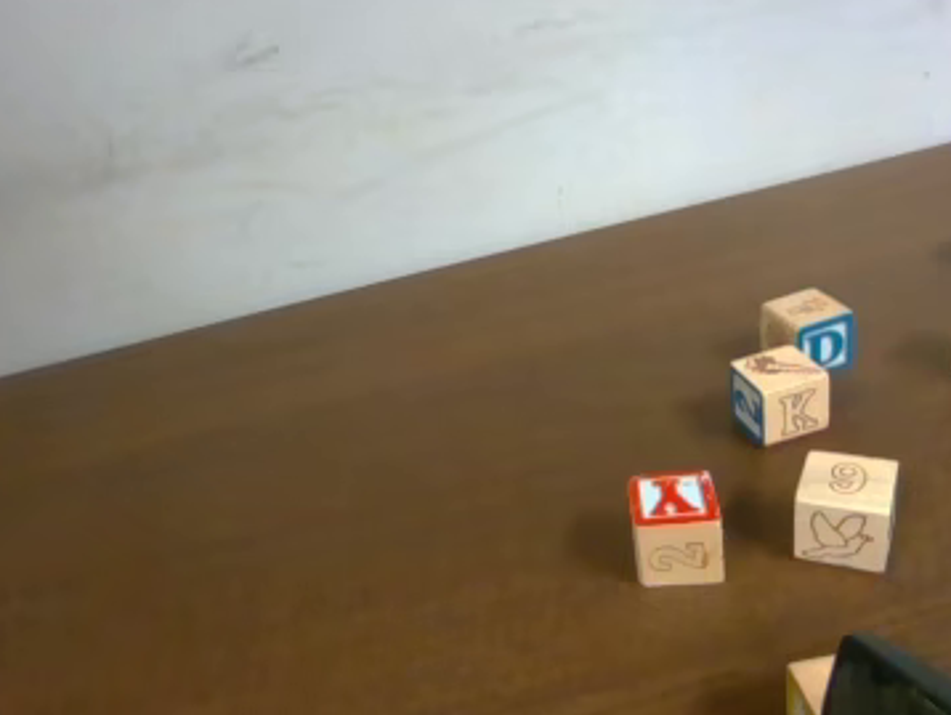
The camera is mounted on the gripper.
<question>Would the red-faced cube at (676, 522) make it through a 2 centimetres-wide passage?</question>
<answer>No</answer>
